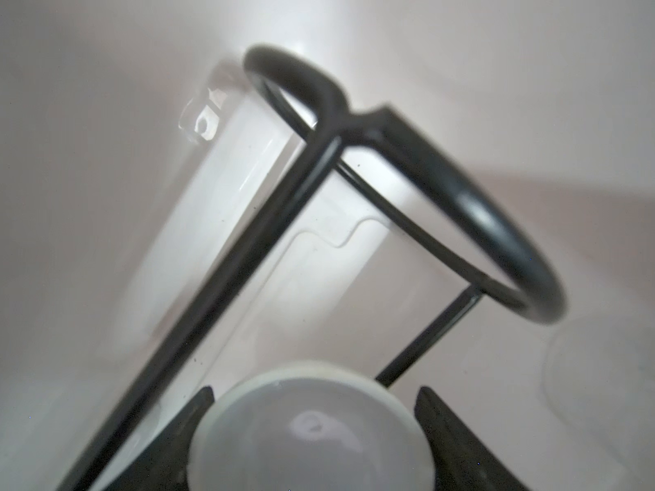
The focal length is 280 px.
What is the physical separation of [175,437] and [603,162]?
0.581 ft

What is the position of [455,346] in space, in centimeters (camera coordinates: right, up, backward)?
(5.5, -4.1, -12.2)

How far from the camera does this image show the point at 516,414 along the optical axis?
12.1 centimetres

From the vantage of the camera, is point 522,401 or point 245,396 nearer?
point 245,396

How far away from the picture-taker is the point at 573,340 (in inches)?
4.70

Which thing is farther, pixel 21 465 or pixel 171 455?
pixel 21 465

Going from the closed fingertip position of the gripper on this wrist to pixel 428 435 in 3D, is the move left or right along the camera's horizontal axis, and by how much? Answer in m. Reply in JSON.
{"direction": "right", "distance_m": 0.035}

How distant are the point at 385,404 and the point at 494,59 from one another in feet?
0.437

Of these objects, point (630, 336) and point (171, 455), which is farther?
point (630, 336)

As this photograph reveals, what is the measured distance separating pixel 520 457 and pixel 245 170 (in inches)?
6.55

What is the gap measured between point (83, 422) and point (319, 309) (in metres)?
0.128

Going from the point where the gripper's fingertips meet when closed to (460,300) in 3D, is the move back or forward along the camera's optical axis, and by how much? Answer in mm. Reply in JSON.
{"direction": "forward", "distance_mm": 25}

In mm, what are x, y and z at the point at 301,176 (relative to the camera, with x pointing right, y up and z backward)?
(-6, 14, -61)

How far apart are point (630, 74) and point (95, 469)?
26.5 cm

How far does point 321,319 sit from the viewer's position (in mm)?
122

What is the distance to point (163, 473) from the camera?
6.1 centimetres

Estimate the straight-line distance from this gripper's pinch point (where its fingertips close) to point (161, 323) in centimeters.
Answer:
8.1

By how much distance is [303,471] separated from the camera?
0.079m

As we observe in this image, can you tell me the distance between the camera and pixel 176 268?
12.5 centimetres

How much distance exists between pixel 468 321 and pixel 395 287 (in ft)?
0.113

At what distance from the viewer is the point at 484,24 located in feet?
0.390

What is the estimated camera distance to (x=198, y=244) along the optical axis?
125mm

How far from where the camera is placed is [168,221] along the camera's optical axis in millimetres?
126

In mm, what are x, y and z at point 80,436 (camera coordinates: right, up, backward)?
(-121, -88, -129)

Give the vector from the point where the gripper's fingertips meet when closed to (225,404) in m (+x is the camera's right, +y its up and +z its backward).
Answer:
(-0.021, 0.012, 0.023)
